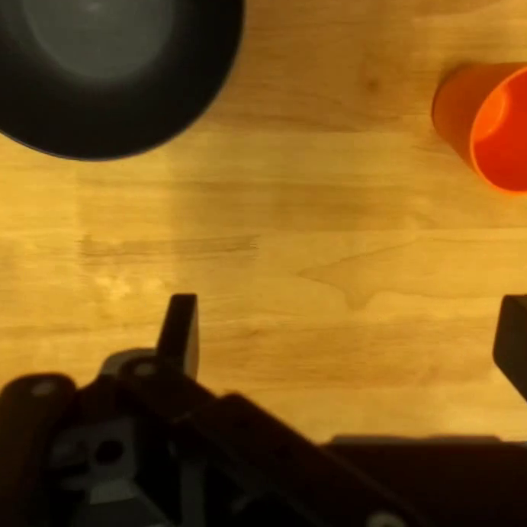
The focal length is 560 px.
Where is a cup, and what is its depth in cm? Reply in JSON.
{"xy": [516, 110], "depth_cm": 38.9}
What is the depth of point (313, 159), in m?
0.412
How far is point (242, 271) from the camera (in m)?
0.448
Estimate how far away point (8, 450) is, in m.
0.090
